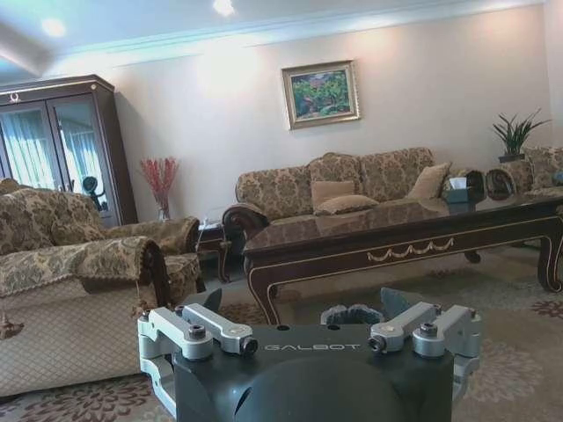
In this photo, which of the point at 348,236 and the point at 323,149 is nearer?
the point at 348,236

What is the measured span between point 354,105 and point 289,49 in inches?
36.63

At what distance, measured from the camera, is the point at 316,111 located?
3824 mm

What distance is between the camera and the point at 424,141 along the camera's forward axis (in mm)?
3913

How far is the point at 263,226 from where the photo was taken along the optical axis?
300.2 centimetres

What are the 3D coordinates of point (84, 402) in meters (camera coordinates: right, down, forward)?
(-0.860, 0.808, 1.494)

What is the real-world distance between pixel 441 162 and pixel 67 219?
366.1 cm

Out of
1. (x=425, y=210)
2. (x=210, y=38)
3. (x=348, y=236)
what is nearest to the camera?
(x=348, y=236)

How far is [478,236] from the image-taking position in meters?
1.797

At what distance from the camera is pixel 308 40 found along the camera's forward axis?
376.4 cm

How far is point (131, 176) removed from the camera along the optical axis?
377.8cm

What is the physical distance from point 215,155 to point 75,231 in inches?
81.81

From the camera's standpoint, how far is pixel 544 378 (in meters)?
1.197

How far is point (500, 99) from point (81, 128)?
4497 mm

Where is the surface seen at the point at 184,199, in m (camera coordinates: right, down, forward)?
(-1.089, -0.190, 3.827)

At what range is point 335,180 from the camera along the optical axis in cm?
358.2

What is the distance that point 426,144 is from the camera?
3916 mm

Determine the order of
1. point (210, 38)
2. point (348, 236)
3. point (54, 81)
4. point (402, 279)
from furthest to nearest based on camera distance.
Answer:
1. point (210, 38)
2. point (54, 81)
3. point (402, 279)
4. point (348, 236)

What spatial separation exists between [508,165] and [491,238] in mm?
1273

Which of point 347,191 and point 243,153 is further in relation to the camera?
point 243,153

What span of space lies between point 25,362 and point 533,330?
88.88 inches

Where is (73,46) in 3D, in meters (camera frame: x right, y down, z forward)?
(-2.193, -1.784, 3.594)

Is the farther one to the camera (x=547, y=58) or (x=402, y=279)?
(x=547, y=58)
